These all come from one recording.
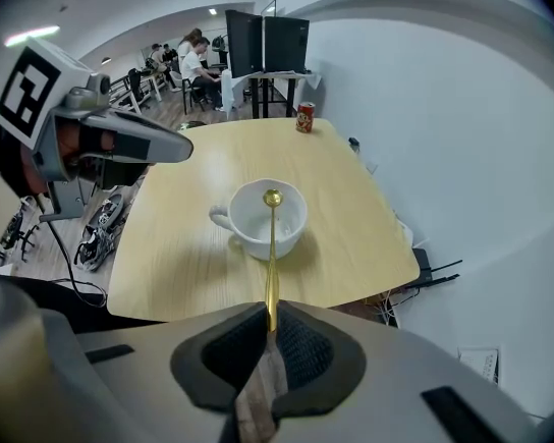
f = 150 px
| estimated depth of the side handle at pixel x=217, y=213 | 20.7 cm |
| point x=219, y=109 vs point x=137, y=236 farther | point x=219, y=109 |
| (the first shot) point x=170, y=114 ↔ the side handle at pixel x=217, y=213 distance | 353.1 cm |
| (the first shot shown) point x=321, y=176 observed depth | 34.6 cm |
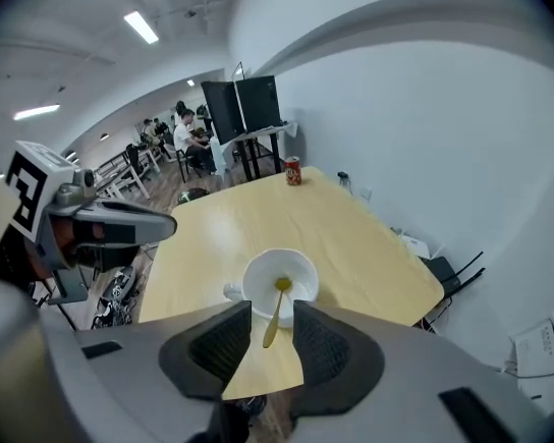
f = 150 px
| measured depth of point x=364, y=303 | 21.5 cm |
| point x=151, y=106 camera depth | 313.3 cm |
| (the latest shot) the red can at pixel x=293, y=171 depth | 48.3 cm |
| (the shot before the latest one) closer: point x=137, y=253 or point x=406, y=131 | point x=137, y=253 |
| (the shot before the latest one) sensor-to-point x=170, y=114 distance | 227.8 cm |
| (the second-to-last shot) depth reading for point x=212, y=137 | 43.2 cm |
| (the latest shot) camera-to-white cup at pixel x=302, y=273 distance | 21.5 cm |
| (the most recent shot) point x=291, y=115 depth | 162.8 cm |
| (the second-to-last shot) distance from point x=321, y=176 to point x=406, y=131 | 76.5 cm |
